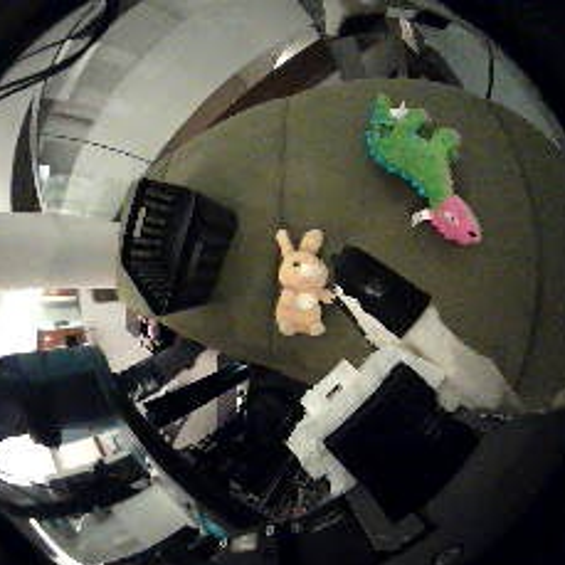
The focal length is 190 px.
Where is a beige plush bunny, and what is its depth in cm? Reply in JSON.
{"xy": [302, 280], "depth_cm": 28.2}
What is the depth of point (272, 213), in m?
0.390
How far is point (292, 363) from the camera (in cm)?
38.5
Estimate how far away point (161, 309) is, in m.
0.426
